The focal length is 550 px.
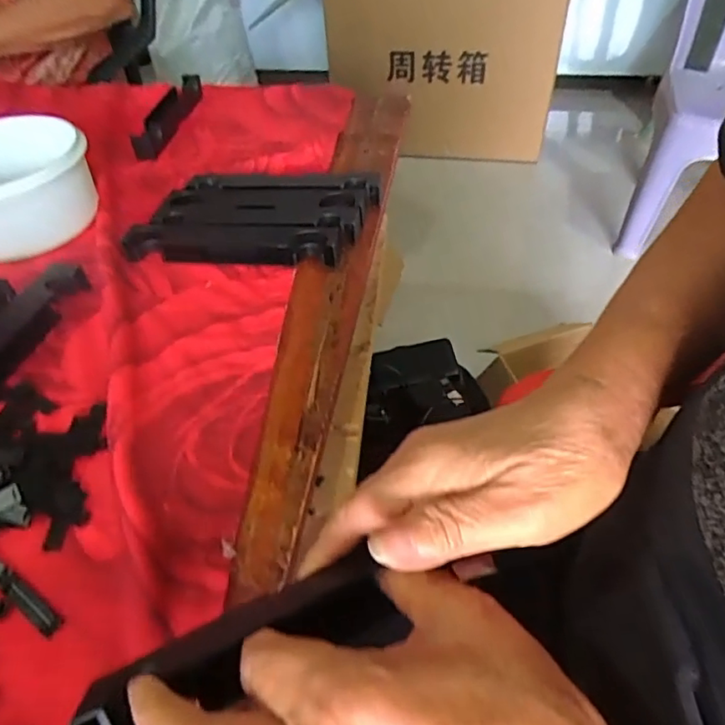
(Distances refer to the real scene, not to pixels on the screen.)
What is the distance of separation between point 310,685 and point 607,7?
8.188ft

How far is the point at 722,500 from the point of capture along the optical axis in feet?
0.607

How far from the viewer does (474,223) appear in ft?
4.914

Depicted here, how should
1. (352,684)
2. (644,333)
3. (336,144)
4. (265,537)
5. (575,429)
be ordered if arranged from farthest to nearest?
(336,144), (265,537), (644,333), (575,429), (352,684)

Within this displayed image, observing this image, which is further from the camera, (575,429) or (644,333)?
(644,333)

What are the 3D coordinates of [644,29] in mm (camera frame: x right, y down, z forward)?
(1080, -1276, 2113)

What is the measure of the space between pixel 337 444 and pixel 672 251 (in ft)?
0.761

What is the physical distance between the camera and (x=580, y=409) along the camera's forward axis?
223 millimetres

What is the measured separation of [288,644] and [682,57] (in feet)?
4.470

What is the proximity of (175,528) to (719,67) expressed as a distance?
140.9cm

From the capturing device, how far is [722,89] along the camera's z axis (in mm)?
1183

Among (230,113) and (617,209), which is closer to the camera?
(230,113)

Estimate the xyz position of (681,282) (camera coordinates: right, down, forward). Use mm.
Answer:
(155, -39, 268)

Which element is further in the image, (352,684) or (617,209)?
(617,209)

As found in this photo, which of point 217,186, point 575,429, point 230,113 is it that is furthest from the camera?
point 230,113

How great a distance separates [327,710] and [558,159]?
66.70 inches

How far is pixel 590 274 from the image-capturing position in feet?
4.210

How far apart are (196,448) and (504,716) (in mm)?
257

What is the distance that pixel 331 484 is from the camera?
35.9 cm

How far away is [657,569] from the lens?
0.215 meters

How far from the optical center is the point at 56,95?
31.98 inches

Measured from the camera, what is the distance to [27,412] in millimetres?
384

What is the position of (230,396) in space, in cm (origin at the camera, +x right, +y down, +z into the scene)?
(-9.4, 2.4, 39.0)
